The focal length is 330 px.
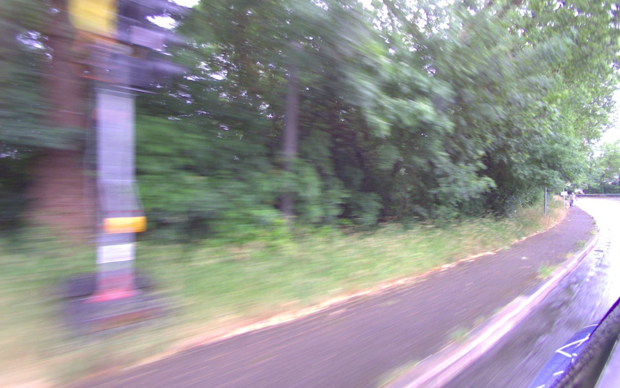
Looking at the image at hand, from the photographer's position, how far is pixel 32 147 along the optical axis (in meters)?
3.82

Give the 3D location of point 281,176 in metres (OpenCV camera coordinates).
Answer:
(-0.51, -0.31, 5.83)

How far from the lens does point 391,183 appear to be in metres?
8.75

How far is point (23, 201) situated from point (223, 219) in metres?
2.85

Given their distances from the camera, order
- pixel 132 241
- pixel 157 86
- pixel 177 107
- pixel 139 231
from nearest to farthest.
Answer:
pixel 157 86, pixel 132 241, pixel 139 231, pixel 177 107

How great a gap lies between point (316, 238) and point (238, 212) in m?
2.24

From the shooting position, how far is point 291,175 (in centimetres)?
647

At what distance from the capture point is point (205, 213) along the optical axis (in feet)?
14.9

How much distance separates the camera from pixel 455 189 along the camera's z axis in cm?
736

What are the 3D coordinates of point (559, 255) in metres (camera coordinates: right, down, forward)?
(5.57, 1.32, 7.38)

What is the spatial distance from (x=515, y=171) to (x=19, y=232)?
12338 mm

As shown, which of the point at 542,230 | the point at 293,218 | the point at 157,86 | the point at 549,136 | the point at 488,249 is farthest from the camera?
the point at 542,230

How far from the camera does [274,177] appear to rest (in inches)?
221

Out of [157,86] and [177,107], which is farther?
[177,107]

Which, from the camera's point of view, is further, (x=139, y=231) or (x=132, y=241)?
(x=139, y=231)

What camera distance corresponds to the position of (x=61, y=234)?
161 inches

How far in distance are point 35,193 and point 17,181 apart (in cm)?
142

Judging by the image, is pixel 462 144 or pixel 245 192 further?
pixel 462 144

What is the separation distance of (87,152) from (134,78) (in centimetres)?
219

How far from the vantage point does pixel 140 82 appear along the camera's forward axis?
9.24 feet

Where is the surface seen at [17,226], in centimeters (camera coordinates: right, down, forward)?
(-391, 41, 430)

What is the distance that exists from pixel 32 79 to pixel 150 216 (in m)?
2.30

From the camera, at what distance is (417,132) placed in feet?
23.6
